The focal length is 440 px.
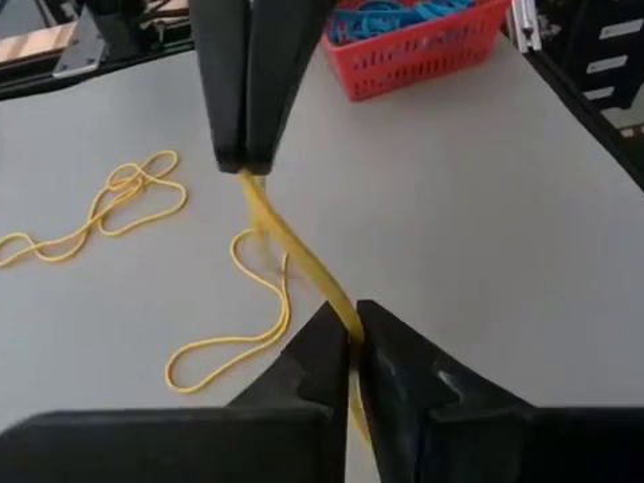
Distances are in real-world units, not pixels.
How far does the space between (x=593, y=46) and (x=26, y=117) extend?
2.076ft

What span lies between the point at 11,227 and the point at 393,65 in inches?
13.25

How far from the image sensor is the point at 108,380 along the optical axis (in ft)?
0.819

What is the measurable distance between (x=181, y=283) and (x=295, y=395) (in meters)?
0.241

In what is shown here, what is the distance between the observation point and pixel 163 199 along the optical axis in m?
0.337

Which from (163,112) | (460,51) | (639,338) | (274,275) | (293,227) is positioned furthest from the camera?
(163,112)

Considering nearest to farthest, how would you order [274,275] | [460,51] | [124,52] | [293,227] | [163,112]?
[274,275] < [293,227] < [460,51] < [163,112] < [124,52]

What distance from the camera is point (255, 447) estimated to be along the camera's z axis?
1.39 inches

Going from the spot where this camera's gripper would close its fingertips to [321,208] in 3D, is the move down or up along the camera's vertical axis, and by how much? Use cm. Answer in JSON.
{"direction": "up", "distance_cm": 4.3}

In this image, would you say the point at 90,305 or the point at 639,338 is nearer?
the point at 639,338

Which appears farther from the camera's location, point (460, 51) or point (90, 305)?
point (460, 51)

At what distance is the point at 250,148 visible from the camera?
0.083 m

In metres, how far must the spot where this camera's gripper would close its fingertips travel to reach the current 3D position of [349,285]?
0.157

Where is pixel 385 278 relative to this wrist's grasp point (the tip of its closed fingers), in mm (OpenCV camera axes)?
(31, 2, 155)

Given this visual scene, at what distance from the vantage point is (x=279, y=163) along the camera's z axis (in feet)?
1.122

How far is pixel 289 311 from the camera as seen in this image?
0.259m

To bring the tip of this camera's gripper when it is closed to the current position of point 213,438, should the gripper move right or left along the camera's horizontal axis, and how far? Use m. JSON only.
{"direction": "left", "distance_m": 0.016}

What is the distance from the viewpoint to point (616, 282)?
0.794ft

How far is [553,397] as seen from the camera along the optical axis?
21.0cm

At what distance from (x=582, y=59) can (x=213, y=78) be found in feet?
1.890

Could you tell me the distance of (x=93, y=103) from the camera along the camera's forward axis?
1.436 ft

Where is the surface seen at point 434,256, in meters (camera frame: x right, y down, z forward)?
(0.069, 0.010, 0.270)

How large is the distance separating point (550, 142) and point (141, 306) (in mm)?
304

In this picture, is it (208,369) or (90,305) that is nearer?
(208,369)

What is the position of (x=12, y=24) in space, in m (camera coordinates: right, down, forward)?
(-1.989, -1.392, 2.726)

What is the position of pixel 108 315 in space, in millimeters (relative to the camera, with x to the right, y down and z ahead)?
(-140, 49, 278)

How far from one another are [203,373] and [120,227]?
14.6 cm
